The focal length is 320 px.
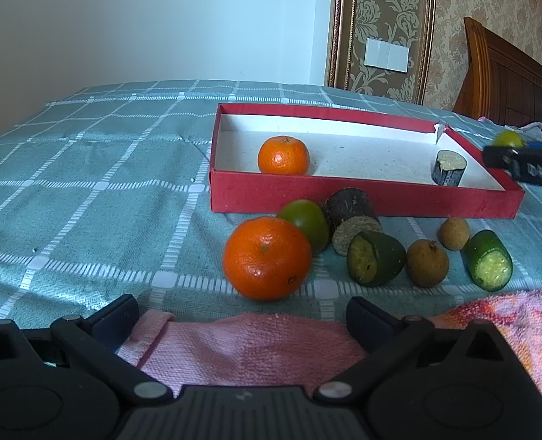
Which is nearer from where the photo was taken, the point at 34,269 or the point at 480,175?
the point at 34,269

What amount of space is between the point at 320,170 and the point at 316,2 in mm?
775

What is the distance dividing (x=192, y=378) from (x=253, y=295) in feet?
0.181

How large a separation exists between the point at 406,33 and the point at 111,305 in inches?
42.38

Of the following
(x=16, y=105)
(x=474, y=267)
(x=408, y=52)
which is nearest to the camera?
(x=474, y=267)

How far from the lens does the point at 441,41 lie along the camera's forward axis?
915 mm

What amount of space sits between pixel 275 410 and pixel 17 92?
1030mm

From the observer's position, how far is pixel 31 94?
670mm

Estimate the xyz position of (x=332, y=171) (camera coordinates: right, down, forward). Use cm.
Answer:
(5.9, -4.5, 29.3)

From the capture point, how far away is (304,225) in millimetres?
178

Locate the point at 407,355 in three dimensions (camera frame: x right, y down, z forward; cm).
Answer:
(3.8, 3.7, 7.6)

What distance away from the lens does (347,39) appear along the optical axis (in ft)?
2.561

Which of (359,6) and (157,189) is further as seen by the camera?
(359,6)

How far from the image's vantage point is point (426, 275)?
0.557 ft

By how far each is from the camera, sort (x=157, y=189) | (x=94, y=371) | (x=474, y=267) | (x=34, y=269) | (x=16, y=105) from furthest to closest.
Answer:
(x=16, y=105) → (x=157, y=189) → (x=474, y=267) → (x=34, y=269) → (x=94, y=371)

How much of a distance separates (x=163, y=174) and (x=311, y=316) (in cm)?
18.4

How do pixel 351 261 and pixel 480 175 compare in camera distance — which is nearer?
pixel 351 261

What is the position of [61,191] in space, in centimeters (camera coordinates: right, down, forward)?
(-18.3, -2.6, 23.2)

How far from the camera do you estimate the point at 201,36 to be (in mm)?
756

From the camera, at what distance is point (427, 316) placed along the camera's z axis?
15.8cm

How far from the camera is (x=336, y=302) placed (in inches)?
6.45

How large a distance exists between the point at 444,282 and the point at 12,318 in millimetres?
263

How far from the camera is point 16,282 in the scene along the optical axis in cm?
14.4
